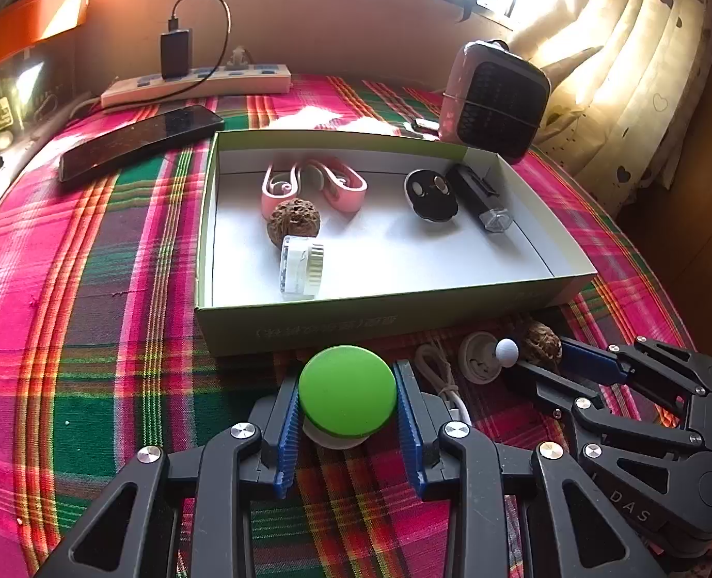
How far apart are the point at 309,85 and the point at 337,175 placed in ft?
0.922

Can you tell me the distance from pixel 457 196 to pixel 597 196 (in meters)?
0.794

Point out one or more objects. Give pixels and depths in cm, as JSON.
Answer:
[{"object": "black lamp", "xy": [482, 197], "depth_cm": 22.3}, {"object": "green lid", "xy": [347, 389], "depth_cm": 10.0}, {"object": "black case", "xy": [429, 192], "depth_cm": 21.1}, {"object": "dark phone", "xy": [140, 139], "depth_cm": 20.7}, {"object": "white jar", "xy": [301, 271], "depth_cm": 13.5}, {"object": "green-walled box", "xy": [347, 319], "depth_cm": 12.6}]

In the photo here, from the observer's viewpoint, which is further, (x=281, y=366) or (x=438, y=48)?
(x=438, y=48)

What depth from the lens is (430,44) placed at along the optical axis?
445 mm

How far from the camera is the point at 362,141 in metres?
0.217

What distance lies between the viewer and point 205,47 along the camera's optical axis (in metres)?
0.366

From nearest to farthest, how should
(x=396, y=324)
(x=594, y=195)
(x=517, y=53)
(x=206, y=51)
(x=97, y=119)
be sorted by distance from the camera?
1. (x=396, y=324)
2. (x=97, y=119)
3. (x=206, y=51)
4. (x=517, y=53)
5. (x=594, y=195)

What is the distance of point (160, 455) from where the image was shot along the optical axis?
6.1 cm

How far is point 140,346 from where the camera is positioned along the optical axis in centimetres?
12.0

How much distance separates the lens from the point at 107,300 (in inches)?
5.06

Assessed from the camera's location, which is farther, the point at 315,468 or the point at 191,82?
the point at 191,82

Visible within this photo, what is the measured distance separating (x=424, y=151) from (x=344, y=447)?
22.1 centimetres

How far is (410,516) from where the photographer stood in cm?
10.2

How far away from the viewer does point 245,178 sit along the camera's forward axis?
206 millimetres

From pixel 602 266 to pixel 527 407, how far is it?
0.716 feet

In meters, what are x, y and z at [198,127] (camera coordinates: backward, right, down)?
(-0.229, -0.137, -0.142)

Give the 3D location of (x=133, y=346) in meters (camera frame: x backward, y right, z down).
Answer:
(-0.119, -0.102, 0.026)
